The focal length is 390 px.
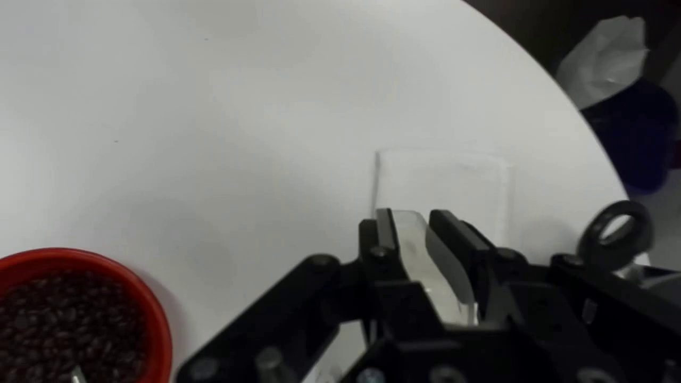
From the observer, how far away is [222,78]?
0.36 m

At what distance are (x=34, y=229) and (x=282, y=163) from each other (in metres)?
0.21

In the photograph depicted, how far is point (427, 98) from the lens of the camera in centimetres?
39.9

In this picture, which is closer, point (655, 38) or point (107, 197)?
point (107, 197)

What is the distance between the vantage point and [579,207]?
0.43 m

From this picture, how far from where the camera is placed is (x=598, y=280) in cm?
11.2

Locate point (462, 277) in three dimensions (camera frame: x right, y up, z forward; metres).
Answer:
(0.040, -0.028, 0.130)

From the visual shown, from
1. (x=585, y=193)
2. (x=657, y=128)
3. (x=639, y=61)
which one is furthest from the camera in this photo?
(x=657, y=128)

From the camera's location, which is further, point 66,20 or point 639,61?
point 639,61

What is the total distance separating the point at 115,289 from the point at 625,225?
425mm

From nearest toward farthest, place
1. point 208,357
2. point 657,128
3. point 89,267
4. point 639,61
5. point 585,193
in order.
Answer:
point 208,357 < point 89,267 < point 585,193 < point 639,61 < point 657,128

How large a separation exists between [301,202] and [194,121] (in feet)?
0.40

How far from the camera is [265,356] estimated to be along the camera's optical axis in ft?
0.28

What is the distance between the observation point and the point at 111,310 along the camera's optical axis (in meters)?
0.32

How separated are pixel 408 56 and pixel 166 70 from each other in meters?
0.23

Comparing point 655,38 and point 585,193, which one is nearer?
point 585,193

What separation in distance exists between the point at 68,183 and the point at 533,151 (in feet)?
1.47

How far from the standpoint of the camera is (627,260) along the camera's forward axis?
324mm

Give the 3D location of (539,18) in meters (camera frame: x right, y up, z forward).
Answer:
(0.581, 0.507, 1.142)

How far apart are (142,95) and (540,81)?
401mm

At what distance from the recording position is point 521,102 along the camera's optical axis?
0.42m

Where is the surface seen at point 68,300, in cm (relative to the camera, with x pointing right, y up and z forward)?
(-21.5, -8.6, 30.9)

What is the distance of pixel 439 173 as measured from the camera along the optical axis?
0.39 metres
